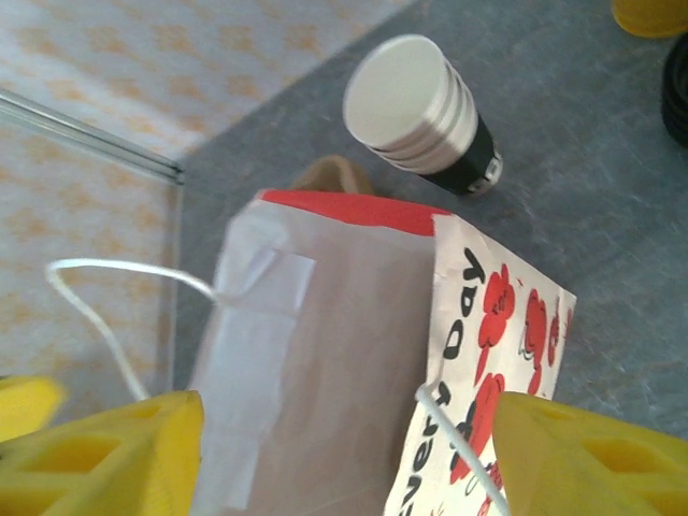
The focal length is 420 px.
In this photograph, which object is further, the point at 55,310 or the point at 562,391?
the point at 55,310

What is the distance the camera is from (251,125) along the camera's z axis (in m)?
0.717

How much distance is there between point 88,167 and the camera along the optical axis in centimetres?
77.4

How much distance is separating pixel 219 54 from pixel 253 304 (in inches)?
21.46

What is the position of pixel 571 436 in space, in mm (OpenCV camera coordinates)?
(37, 31, 70)

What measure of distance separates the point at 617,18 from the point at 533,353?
324 millimetres

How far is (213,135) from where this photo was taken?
2.588ft

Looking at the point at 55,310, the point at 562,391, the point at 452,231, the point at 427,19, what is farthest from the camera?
the point at 55,310

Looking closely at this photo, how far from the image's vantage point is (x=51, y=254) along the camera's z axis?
685 millimetres

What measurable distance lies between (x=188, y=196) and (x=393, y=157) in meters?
0.576

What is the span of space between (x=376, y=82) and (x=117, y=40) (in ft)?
1.590

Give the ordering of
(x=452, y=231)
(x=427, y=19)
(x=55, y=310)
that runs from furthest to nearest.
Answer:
(x=55, y=310), (x=427, y=19), (x=452, y=231)

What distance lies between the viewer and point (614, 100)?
36.7cm

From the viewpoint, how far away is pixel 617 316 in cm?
33.0

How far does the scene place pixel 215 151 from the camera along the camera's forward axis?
773mm

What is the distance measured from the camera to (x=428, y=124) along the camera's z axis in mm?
297

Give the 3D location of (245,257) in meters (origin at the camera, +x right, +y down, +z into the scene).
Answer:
(-0.056, 0.002, 0.228)

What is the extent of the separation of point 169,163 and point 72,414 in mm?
501

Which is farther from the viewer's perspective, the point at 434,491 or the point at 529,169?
the point at 529,169

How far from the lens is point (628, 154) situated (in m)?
0.351

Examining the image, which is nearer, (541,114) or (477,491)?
(477,491)

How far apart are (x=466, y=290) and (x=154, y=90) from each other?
71.3cm

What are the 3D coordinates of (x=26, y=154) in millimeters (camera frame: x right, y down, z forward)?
(-538, -168, 695)
